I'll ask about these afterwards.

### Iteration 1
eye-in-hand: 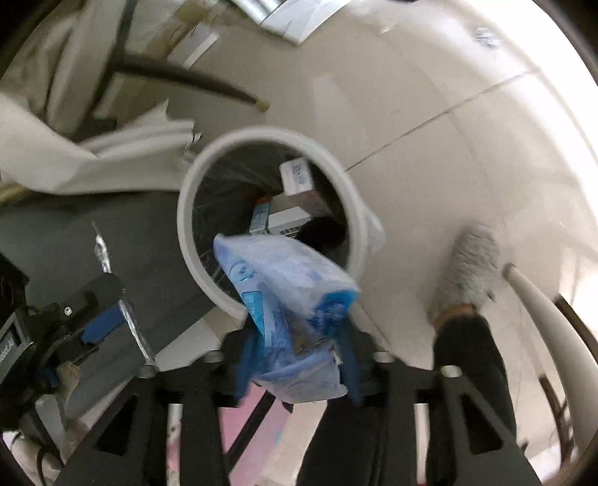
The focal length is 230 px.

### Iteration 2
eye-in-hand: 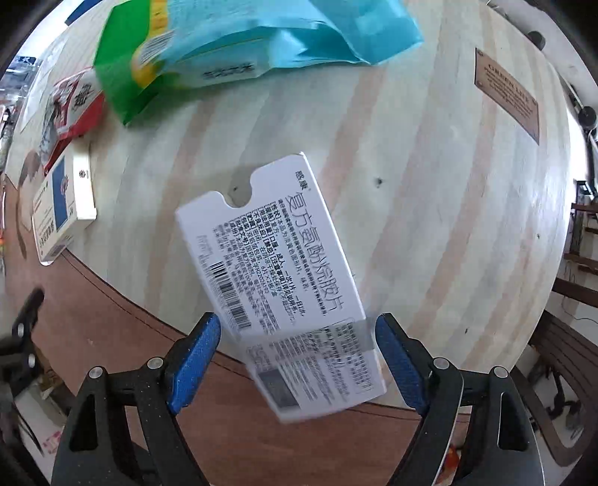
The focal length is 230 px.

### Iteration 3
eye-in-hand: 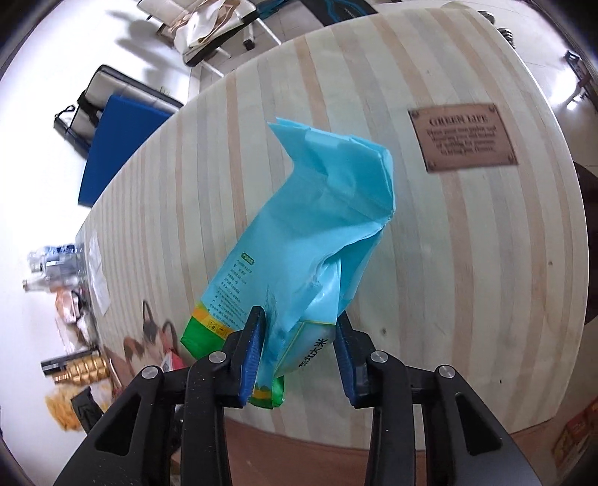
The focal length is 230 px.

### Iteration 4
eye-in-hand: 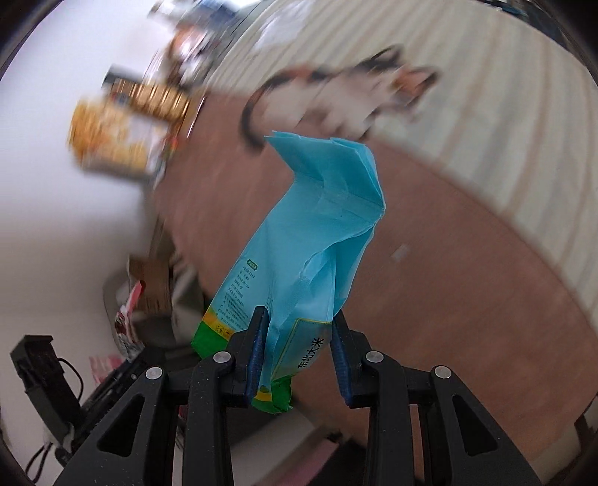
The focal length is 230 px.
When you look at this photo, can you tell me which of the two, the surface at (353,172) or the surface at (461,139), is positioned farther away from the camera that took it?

the surface at (461,139)

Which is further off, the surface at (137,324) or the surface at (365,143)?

the surface at (137,324)

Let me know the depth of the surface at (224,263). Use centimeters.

33.6 centimetres

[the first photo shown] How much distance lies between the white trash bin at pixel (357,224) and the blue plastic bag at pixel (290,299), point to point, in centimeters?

13.3 centimetres

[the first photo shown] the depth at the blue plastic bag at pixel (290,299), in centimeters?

9.8 centimetres

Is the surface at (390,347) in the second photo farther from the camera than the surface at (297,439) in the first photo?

nope

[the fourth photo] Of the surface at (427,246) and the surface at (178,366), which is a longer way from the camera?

the surface at (178,366)

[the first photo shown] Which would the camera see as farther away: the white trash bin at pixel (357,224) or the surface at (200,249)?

the surface at (200,249)

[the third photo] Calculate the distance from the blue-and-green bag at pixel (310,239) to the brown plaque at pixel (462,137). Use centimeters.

12.0 centimetres

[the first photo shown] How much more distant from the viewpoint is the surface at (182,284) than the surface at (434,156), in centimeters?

12.2 centimetres

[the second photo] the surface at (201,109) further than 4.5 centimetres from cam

yep

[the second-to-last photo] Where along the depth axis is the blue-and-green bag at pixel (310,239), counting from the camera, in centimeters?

11.0 centimetres

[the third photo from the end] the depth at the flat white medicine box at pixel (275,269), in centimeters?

9.4 centimetres

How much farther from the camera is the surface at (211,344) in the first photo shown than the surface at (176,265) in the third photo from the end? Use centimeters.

47.9 centimetres

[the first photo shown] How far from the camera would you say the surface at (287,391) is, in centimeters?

10.3 centimetres

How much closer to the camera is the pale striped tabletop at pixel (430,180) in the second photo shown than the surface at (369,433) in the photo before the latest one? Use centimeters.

4.8 centimetres

